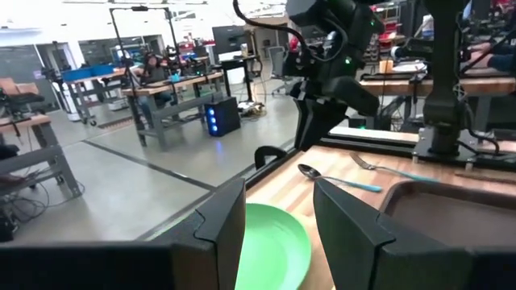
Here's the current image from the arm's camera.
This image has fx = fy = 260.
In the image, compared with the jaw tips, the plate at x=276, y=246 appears lower.
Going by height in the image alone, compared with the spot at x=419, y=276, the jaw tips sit higher.
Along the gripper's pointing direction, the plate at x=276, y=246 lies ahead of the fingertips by 10.6 inches.
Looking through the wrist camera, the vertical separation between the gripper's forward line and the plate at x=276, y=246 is 10.2 inches down.
